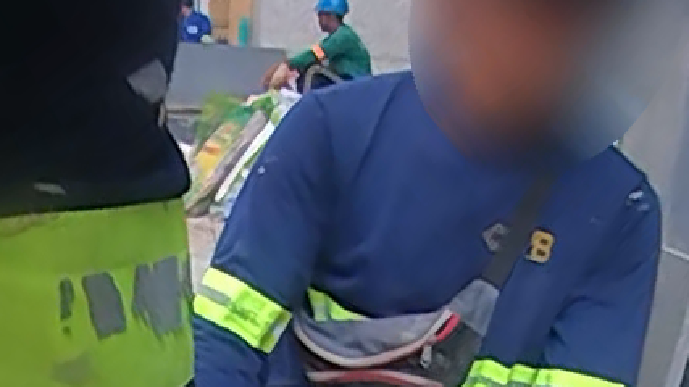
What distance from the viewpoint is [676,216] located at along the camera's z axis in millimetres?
1323

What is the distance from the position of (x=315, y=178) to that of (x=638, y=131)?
635 millimetres

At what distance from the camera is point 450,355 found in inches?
38.82

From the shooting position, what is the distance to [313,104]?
3.221ft

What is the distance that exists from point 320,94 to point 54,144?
766 millimetres

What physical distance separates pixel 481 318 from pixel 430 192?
14.3 cm

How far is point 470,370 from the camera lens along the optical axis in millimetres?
998

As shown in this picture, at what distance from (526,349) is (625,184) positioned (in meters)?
0.199

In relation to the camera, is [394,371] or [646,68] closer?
[394,371]

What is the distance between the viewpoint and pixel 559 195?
958 millimetres

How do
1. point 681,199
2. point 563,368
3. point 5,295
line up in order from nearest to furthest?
point 5,295 < point 563,368 < point 681,199

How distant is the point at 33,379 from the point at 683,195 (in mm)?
1228

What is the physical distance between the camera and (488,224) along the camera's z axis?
0.976 meters

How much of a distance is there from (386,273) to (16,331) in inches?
30.97

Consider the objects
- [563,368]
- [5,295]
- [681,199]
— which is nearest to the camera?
[5,295]

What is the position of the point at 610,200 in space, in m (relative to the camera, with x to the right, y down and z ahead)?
(0.271, 0.008, 0.979)

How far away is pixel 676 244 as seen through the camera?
1.258 metres

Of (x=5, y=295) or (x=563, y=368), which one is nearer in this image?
(x=5, y=295)

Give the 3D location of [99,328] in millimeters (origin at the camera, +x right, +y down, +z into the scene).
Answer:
(-58, 32, 222)

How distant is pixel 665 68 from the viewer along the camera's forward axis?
4.440 feet

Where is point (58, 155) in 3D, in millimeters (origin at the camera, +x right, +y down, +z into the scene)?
(-66, -9, 220)

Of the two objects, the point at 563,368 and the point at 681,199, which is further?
the point at 681,199

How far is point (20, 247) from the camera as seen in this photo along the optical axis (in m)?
0.213
